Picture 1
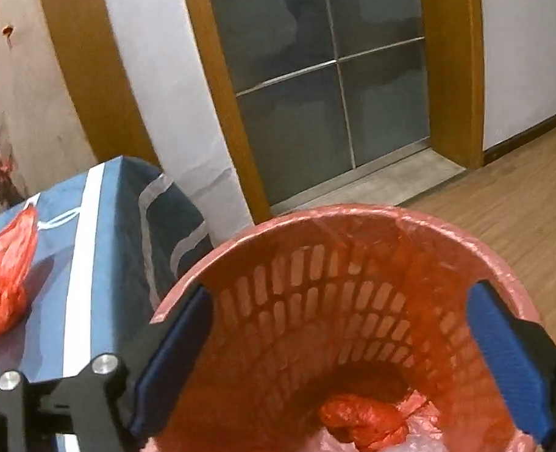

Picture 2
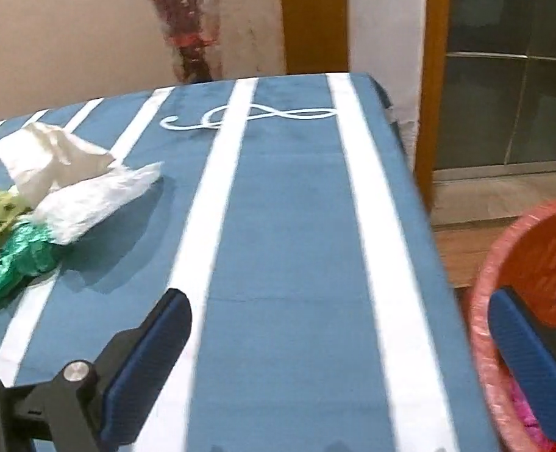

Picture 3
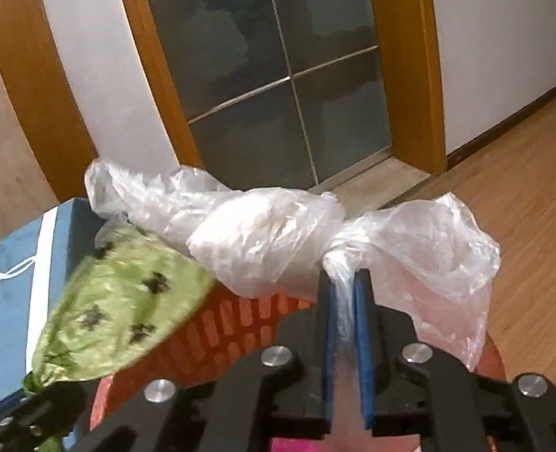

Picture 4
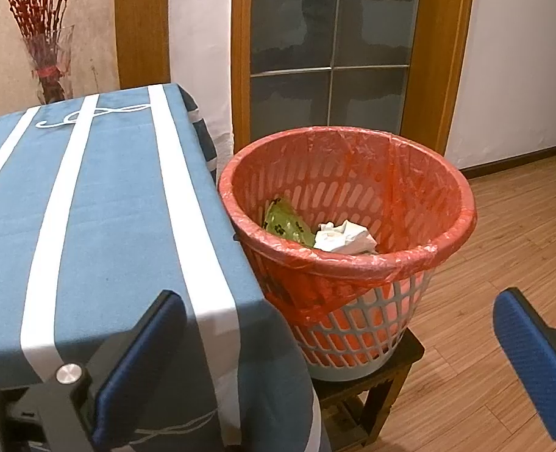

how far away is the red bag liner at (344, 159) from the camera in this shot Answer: 0.53 m
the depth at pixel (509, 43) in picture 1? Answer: 1.24 m
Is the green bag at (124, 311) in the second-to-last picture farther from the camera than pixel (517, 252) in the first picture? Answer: nope
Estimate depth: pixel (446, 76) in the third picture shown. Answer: 1.36 m
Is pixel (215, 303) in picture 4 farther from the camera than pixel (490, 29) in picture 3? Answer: nope
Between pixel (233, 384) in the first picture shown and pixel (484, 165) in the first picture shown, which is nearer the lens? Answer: pixel (233, 384) in the first picture shown
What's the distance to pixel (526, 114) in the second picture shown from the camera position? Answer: 1.24 m
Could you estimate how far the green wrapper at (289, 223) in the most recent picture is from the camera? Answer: 0.51 m
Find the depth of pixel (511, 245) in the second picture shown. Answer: 0.24 m
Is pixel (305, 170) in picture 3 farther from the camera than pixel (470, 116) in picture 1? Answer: yep
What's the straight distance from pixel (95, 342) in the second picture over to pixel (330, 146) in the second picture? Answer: 0.27 m
